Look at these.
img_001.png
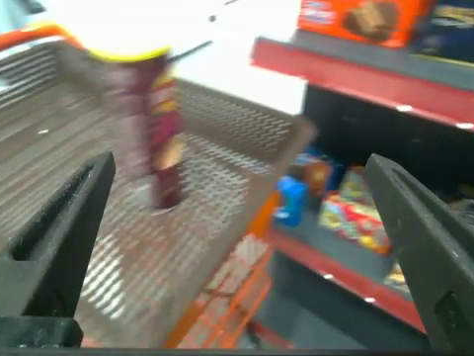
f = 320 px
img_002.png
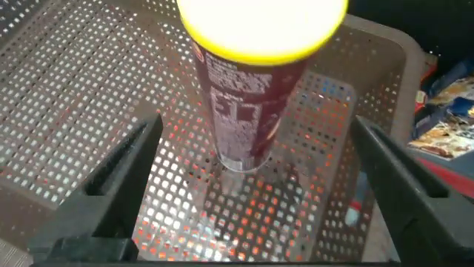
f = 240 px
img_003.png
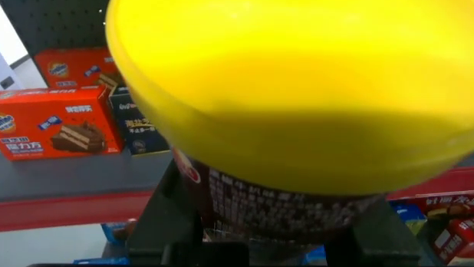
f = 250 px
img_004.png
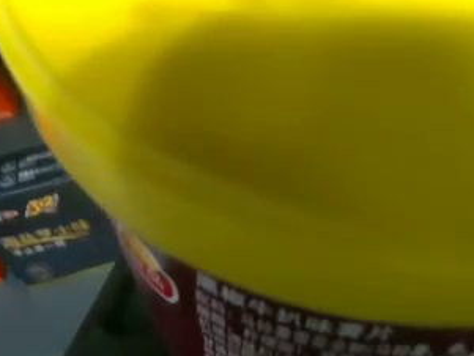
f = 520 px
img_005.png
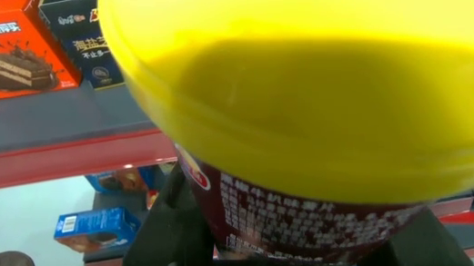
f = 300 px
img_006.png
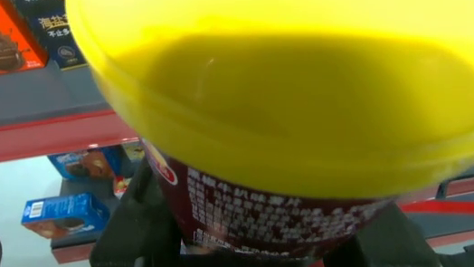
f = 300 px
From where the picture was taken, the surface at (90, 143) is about 13 in away.
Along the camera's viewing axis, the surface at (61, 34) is 12 in out.
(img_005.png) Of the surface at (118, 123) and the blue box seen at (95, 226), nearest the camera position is the surface at (118, 123).
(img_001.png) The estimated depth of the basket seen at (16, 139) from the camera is 20 in.
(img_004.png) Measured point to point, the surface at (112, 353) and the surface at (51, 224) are 11 in apart.
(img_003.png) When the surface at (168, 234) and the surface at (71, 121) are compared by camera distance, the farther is the surface at (71, 121).
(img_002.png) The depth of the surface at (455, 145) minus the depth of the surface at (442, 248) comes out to 18 in.
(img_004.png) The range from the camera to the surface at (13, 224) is 13 in.
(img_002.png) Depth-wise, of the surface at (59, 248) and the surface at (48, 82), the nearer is the surface at (59, 248).
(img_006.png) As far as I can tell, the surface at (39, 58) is 13 in from the camera.
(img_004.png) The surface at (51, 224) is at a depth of 13 in.
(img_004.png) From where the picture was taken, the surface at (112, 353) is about 3 in away.
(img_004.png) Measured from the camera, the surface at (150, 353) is 3 in away.
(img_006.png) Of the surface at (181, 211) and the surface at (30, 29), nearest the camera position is the surface at (181, 211).
